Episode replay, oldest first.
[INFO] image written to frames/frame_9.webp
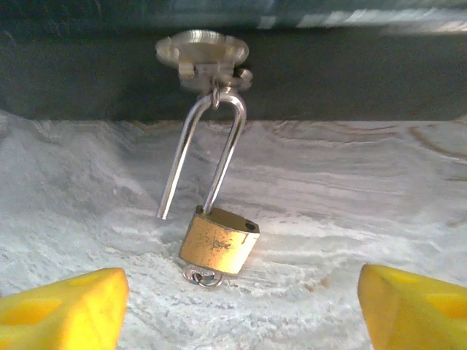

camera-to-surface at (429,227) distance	13.7 cm
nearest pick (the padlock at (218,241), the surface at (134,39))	the surface at (134,39)
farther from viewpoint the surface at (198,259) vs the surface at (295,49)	the surface at (198,259)
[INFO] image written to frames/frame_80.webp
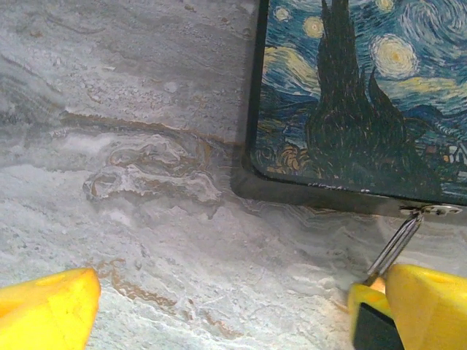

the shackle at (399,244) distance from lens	20.2 cm
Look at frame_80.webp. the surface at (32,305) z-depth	6.7 cm
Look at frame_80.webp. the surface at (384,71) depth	17.4 cm
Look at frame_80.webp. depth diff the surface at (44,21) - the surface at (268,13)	7.1 cm
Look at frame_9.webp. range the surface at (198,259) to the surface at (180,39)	9.3 cm
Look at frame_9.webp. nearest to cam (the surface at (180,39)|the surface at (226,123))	the surface at (180,39)
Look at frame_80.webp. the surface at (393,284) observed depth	9.0 cm
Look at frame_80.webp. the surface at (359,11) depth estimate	18.1 cm
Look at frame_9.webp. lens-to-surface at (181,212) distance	14.7 cm
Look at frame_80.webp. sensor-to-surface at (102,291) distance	20.4 cm
